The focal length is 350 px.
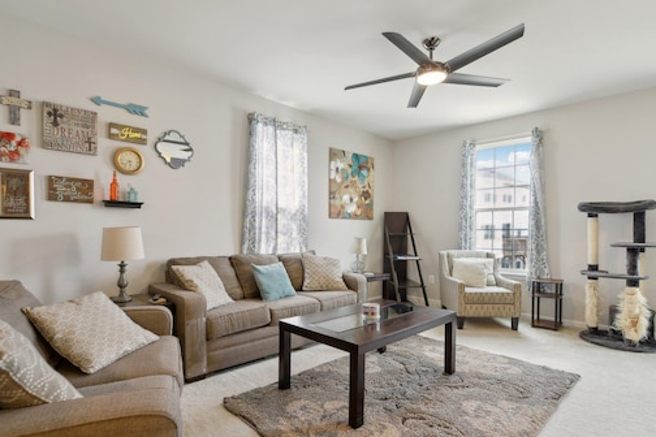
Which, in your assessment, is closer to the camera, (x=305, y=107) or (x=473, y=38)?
(x=473, y=38)

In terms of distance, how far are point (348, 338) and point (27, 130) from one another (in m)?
2.78

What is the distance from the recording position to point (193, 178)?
3515mm

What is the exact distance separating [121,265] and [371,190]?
12.3 ft

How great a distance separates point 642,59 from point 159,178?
4451 millimetres

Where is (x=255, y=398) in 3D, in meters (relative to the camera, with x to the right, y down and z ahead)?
(-0.48, 1.20, 2.33)

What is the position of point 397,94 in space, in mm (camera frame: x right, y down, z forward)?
(760, -1376, 3952)

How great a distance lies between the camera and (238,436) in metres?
1.94

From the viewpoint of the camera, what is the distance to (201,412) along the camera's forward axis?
2.16m

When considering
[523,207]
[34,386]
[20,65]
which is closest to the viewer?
[34,386]

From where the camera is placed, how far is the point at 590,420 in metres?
2.22

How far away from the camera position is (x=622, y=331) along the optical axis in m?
3.58

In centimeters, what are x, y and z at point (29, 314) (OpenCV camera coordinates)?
(-148, 47, 168)

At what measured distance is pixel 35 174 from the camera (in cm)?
258

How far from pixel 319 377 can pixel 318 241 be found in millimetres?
2305

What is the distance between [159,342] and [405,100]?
353cm

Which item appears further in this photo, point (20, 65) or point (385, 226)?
point (385, 226)

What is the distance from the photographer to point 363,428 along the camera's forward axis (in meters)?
2.03

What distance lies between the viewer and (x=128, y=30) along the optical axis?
2.67 metres

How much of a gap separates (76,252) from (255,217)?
67.7 inches

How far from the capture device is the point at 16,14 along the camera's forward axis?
2.47 meters

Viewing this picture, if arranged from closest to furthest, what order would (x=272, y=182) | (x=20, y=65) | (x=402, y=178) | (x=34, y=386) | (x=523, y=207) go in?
(x=34, y=386) < (x=20, y=65) < (x=272, y=182) < (x=523, y=207) < (x=402, y=178)
